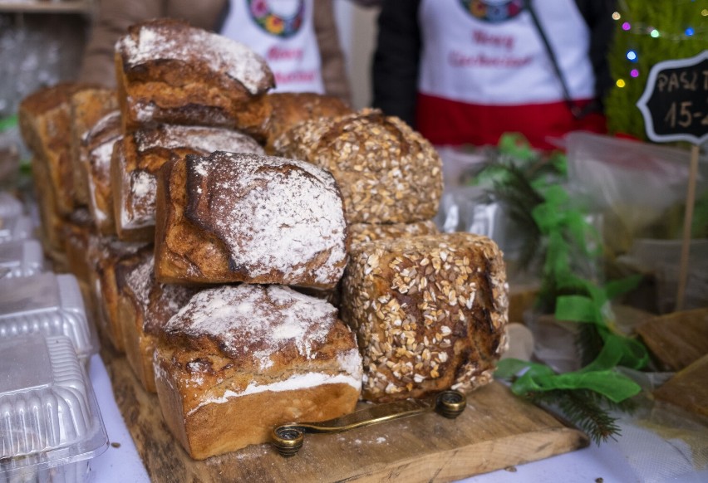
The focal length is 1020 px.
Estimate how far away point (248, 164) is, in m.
0.812
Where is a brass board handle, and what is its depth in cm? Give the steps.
Position in the image: (367, 417)
Endpoints: (272, 440), (465, 397)
Apparent span = sqrt((465 - 272)^2 + (440 - 397)^2) = 198 px
Physical span ≈ 16.2 cm
Depth = focal length * physical span / apparent span = 1020 * 16.2 / 198 = 83.5 cm
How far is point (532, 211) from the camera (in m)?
1.106
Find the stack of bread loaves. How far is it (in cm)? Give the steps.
Position in the image: (259, 241)
Endpoints: (33, 95), (479, 384)
Apparent span = sqrt((479 - 33)^2 + (384 - 95)^2) = 531 px
Physical span ≈ 44.0 cm
Depth = focal length * physical span / apparent span = 1020 * 44.0 / 531 = 84.5 cm
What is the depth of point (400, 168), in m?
0.900
